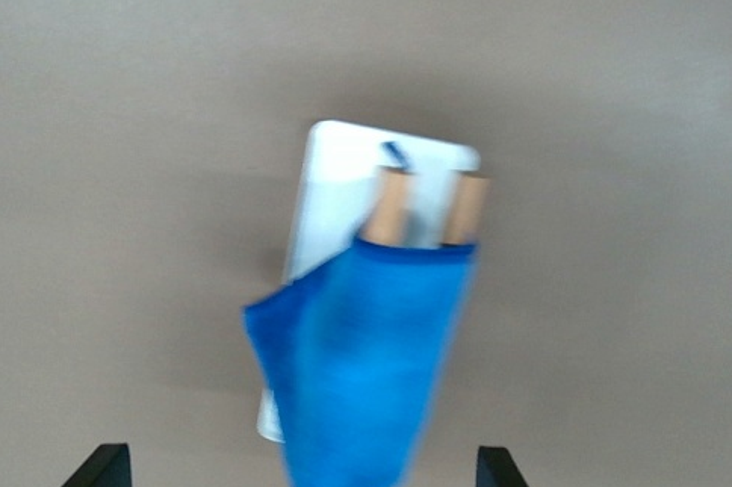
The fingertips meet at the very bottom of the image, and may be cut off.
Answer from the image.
**move needed by the fingertips to reach the towel near (351, 341), gripper frame**
right: 1.6cm, up: 1.1cm and forward: 12.8cm

